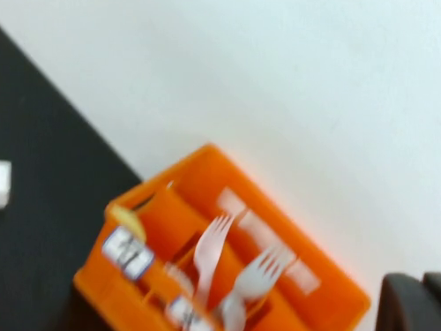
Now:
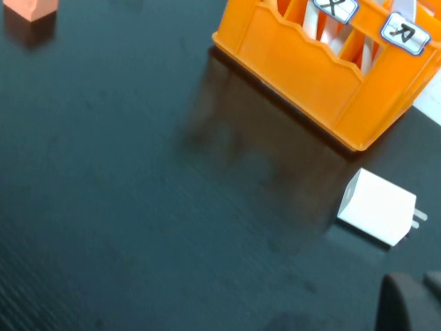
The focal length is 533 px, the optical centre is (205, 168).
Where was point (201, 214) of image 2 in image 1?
out of view
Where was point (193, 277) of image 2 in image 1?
out of view
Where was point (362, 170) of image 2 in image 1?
out of view
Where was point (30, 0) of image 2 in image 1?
out of view
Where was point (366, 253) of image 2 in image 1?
out of view
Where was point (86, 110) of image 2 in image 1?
out of view
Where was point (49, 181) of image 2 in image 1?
out of view
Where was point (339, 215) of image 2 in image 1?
out of view
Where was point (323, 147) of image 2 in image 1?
out of view
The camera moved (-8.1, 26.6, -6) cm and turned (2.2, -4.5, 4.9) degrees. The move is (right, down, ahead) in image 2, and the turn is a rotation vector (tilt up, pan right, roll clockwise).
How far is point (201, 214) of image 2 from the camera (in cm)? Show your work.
In image 1: out of view, so can't triangulate
Depth by eye ~ 42.3 cm
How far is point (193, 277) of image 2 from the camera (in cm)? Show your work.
In image 1: out of view, so can't triangulate
Depth by eye ~ 38.4 cm
